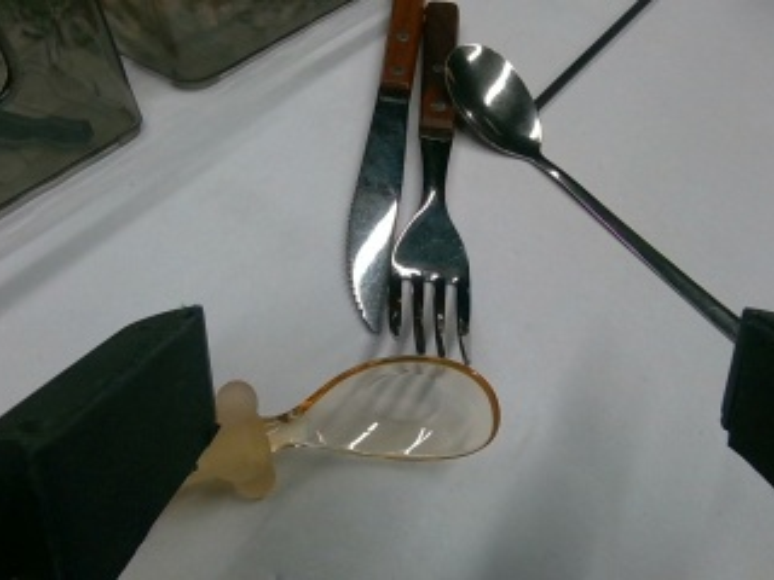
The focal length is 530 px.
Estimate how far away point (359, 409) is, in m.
0.12
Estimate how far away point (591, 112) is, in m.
0.22
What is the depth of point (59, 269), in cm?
14.9
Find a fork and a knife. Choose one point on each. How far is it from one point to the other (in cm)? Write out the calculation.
Fork: pixel (429, 254), depth ~ 16.1 cm
Knife: pixel (380, 180), depth ~ 17.7 cm
Gap in the image plane ~ 3.1 cm
Depth gap = 17.7 - 16.1 = 1.6 cm
Total distance = sqrt(gap in the image plane**2 + depth gap**2) = sqrt(3.1**2 + 1.6**2) = 3.5 cm
